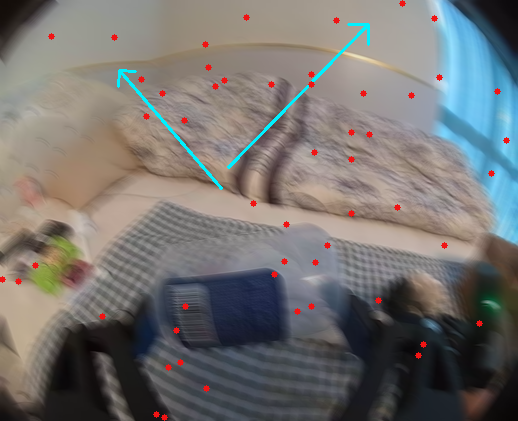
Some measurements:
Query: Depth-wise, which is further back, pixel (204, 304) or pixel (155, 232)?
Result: pixel (155, 232)
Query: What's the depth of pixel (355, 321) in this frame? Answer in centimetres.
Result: 7
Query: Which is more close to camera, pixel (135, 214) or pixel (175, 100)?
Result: pixel (135, 214)
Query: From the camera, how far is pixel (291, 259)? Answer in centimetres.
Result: 9
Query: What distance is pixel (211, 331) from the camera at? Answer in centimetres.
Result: 8
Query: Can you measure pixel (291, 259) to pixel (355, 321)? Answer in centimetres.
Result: 4
